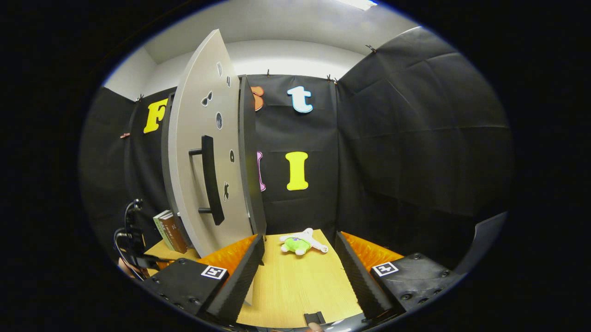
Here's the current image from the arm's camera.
Compute the depth of the spot at (303, 121) in camera coordinates. Answer: 95.4 centimeters
If I drew a straight line from the spot at (252, 155) to the spot at (365, 217), how long would it be? Answer: 78.0 centimeters
What's the spatial distance between the spot at (252, 226) and the spot at (317, 244)? Answer: 37.3 centimeters
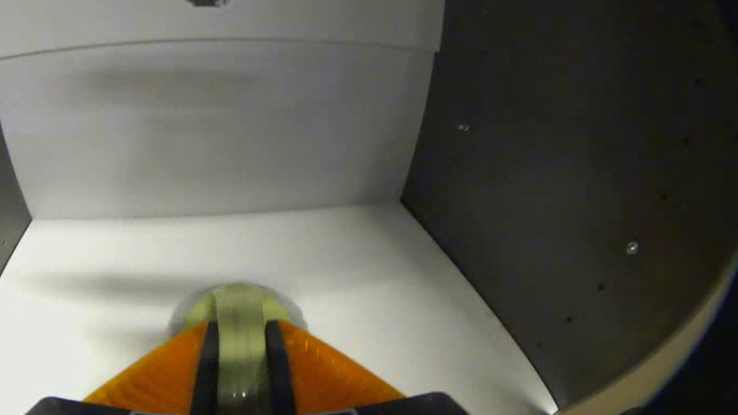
Compute the depth of the white cabinet floor at (371, 289) in camera coordinates. Answer: 25.3 centimeters
If I drew a straight line from the spot at (525, 106) to the white cabinet floor at (371, 289), how long would it be? Answer: 17.9 centimeters
What's the spatial distance between the spot at (2, 111) and the spot at (425, 65)? Answer: 34.8 centimeters
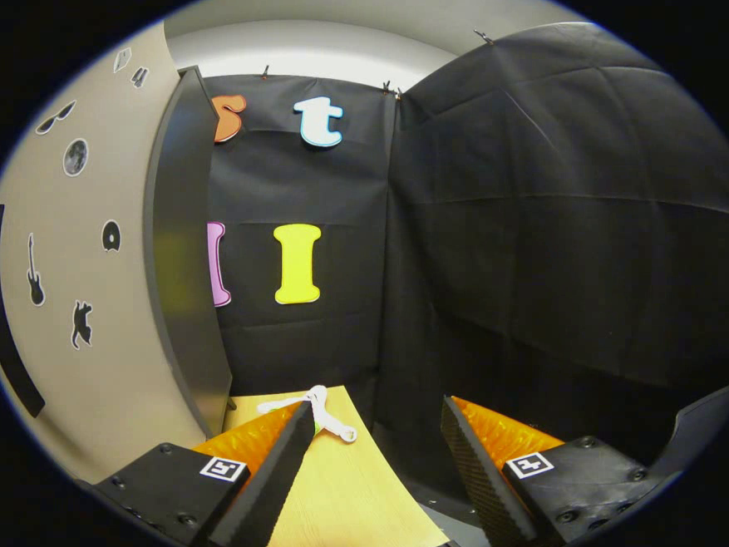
Compute the depth of the spot at (329, 352) in camera coordinates. Answer: 91.0 centimeters
If I drew a straight line from the spot at (563, 431) to the spot at (338, 257), how long would it be? Answer: 86.1 centimeters
What's the spatial distance between the spot at (329, 352) and the spot at (300, 256)? Answer: 40.0 centimeters
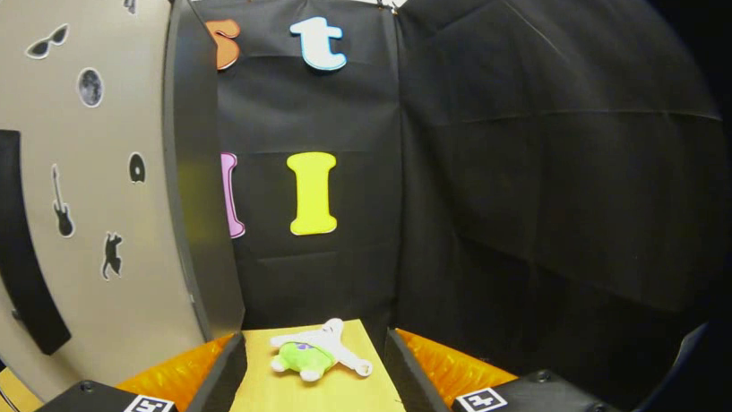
Compute the depth of the spot at (346, 69) in camera coordinates. Answer: 83.9 centimeters
If I drew a straight line from the spot at (415, 194) to the door at (91, 238), how long would it be? Answer: 85.3 centimeters
What's the spatial distance between the spot at (259, 115) and the spot at (443, 168)? Answer: 56.7 centimeters
